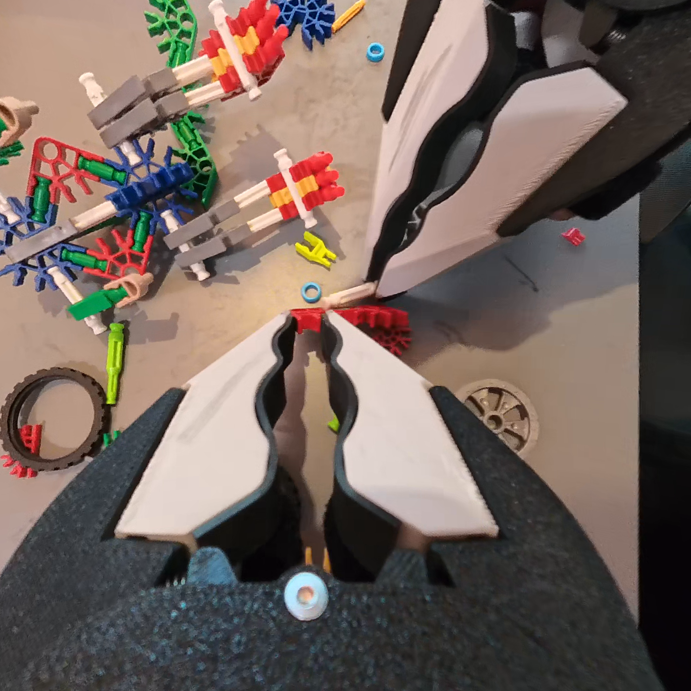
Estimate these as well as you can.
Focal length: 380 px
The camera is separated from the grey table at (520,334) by 186 millimeters.
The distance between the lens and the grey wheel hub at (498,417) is 172 millimeters.
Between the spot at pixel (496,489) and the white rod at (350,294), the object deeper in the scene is the white rod at (350,294).
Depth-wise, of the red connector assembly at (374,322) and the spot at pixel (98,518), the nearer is the spot at pixel (98,518).
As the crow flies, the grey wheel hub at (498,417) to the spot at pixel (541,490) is 104 millimeters.
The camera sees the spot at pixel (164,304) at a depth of 175 millimeters.
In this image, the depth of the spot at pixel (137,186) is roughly 140 millimeters.
